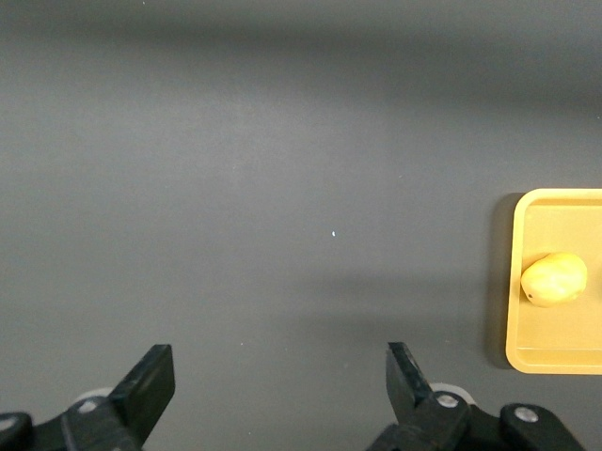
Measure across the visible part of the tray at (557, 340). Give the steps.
Physical span ~ 26.3 cm
Opposite edges: (554, 189), (554, 373)
Span in pixels = 373 - 189 = 184 px
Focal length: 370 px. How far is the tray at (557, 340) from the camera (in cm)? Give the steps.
Distance = focal length * physical span / span in pixels = 370 * 26.3 / 184 = 52.9 cm
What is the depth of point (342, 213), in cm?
52.5
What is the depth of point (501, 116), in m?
0.508
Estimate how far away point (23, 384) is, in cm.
55.8
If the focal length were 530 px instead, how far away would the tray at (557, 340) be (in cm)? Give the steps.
Distance = focal length * physical span / span in pixels = 530 * 26.3 / 184 = 75.8 cm
